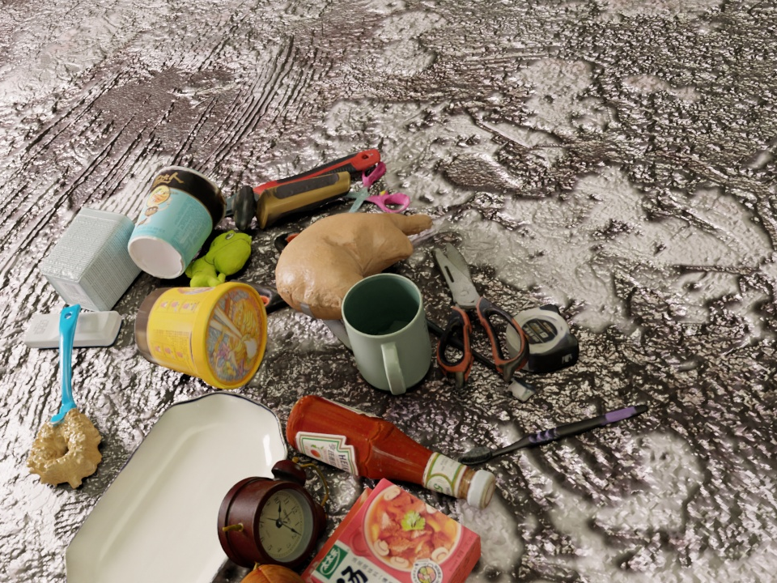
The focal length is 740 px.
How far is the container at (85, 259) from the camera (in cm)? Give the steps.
Edges: (127, 216), (65, 302)
Real span across the view ≈ 14.1 cm
Span in the image = √((127 − 65)² + (302 − 216)²) = 106 px
Distance = focal length × real span ÷ span in the image = 740 × 14.1 ÷ 106 = 98.4 cm
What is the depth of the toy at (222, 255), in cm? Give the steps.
Edges: (244, 232), (193, 286)
Real span across the view ≈ 9.8 cm
Span in the image = √((244 − 193)² + (286 − 232)²) = 74 px
Distance = focal length × real span ÷ span in the image = 740 × 9.8 ÷ 74 = 98.0 cm
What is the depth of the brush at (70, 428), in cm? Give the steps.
Edges: (79, 305), (41, 481)
Real span across the view ≈ 21.1 cm
Span in the image = √((79 − 41)² + (481 − 305)²) = 180 px
Distance = focal length × real span ÷ span in the image = 740 × 21.1 ÷ 180 = 86.7 cm
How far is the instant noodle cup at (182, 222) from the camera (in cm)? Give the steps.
Edges: (204, 175), (140, 269)
Real span across the view ≈ 14.9 cm
Span in the image = √((204 − 140)² + (269 − 175)²) = 114 px
Distance = focal length × real span ÷ span in the image = 740 × 14.9 ÷ 114 = 96.7 cm
